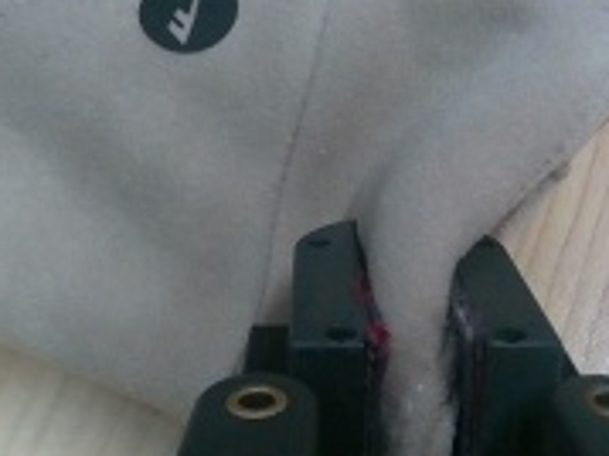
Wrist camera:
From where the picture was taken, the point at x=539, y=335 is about 76 millimetres away.
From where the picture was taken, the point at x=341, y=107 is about 116 millimetres away.
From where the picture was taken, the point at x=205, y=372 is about 108 millimetres away.
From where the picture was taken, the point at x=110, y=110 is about 121 millimetres away.
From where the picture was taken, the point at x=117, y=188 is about 119 millimetres away.
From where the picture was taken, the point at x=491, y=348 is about 74 millimetres away.
